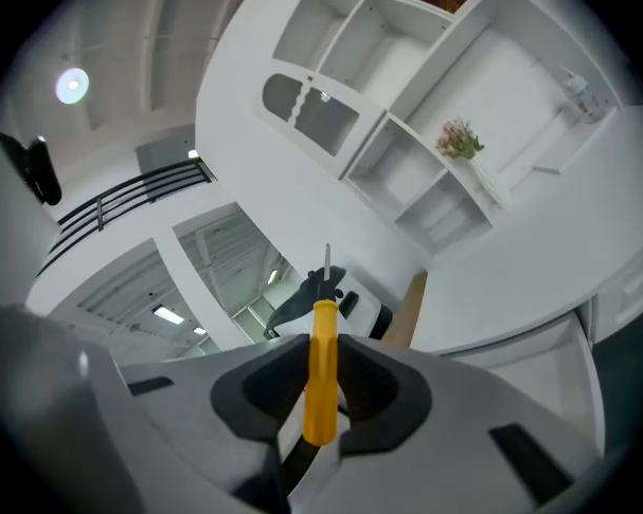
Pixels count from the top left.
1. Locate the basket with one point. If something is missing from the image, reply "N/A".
N/A
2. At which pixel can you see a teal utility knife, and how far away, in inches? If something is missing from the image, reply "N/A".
N/A
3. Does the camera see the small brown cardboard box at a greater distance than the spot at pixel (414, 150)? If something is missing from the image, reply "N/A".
N/A
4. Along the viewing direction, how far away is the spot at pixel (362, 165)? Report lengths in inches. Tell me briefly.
The depth is 23.0 inches.
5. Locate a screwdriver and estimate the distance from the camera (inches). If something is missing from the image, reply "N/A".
(322, 372), 3.9 inches
